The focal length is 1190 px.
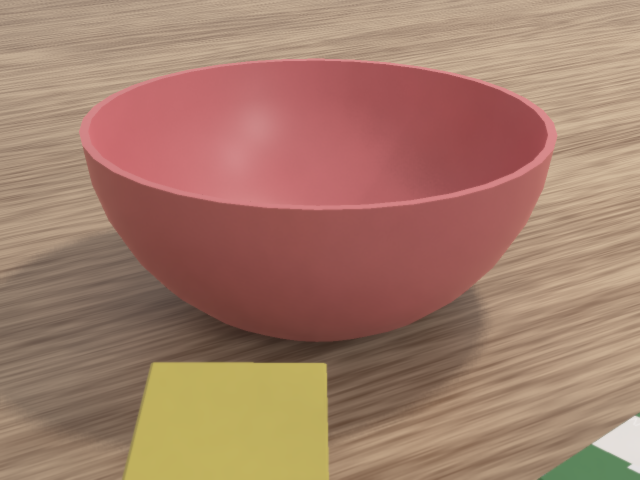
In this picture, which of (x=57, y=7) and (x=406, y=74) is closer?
(x=406, y=74)

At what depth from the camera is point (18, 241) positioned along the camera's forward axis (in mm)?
473

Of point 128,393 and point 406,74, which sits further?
point 406,74

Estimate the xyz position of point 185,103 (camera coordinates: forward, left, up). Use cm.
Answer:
(45.8, 5.2, 5.3)

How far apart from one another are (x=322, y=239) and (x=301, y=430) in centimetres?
7.9

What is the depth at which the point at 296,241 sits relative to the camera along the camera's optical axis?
0.337 meters

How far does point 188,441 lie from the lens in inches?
10.49

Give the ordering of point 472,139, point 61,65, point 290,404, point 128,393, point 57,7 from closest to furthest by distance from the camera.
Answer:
point 290,404 < point 128,393 < point 472,139 < point 61,65 < point 57,7

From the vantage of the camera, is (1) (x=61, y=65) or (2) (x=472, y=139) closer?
(2) (x=472, y=139)

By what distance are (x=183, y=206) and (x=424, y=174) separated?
147mm

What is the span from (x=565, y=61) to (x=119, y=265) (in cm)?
37.5

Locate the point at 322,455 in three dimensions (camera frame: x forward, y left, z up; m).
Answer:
(0.262, -0.001, -0.047)

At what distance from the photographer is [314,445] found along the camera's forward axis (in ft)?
0.871

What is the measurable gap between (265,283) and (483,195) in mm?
69

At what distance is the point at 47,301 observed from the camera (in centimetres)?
42.5

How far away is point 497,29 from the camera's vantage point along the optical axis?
31.52 inches

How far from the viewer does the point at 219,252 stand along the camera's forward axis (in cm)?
34.6

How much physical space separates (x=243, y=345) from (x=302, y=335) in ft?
0.087

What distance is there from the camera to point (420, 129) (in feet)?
1.533

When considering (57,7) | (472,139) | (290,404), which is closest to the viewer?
(290,404)

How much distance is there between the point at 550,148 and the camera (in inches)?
14.95

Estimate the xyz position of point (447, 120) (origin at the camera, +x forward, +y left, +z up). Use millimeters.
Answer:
(460, -49, 46)

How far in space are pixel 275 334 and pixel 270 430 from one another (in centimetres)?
11.3
